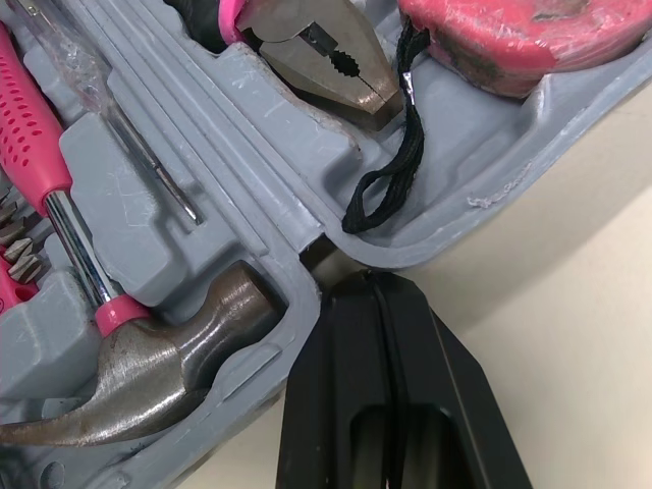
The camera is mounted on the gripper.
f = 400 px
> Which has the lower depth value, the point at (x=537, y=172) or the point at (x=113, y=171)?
The point at (x=537, y=172)
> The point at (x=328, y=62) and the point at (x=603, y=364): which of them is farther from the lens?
The point at (x=328, y=62)
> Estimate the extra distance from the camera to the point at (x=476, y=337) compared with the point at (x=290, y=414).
Roughly 3.0 centimeters
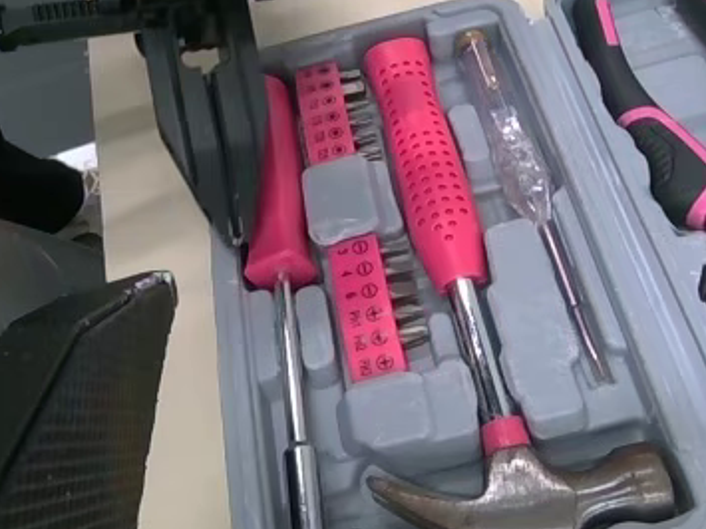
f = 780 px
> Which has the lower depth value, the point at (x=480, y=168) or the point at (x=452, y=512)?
The point at (x=452, y=512)
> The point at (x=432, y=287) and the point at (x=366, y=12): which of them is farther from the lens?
The point at (x=366, y=12)
